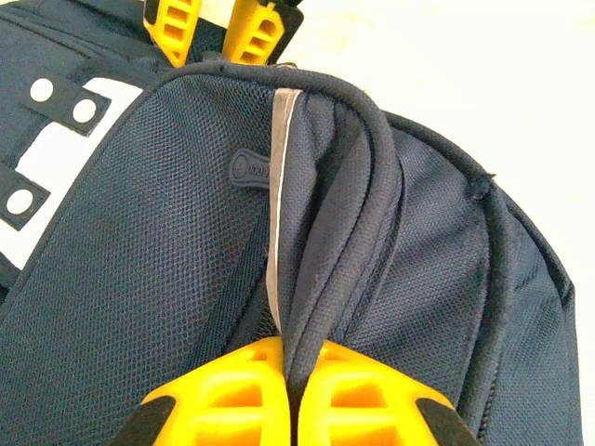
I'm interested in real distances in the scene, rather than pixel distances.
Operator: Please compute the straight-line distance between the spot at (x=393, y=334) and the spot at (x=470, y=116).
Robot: Around 233 millimetres.
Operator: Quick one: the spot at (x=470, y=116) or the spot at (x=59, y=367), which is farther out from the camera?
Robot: The spot at (x=470, y=116).
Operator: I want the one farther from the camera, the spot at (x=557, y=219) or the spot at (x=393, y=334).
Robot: The spot at (x=557, y=219).
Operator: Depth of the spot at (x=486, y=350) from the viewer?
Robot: Around 102 millimetres.
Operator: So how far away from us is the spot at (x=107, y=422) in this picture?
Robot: Around 112 millimetres.
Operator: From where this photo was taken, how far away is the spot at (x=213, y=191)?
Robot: Around 126 millimetres.
